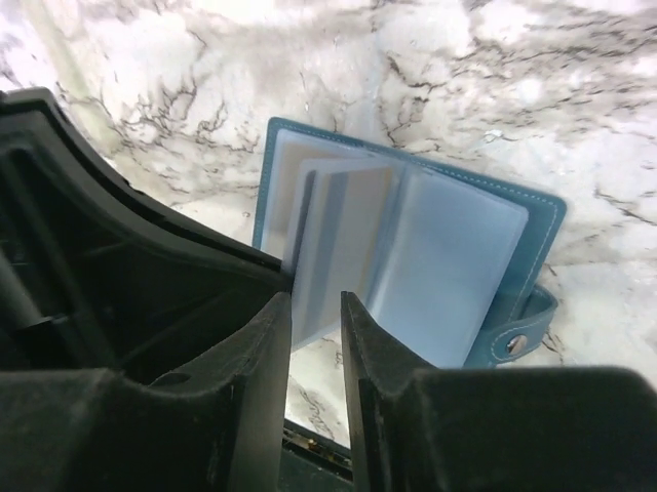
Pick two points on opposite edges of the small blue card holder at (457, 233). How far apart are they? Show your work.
Physical span ≈ 15.9 cm
Edges: (254, 227), (540, 268)
Span in the image = √((540 − 254)² + (268 − 227)²) = 289 px
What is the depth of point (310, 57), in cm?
21.3
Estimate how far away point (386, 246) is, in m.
0.206
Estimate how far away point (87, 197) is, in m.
0.108
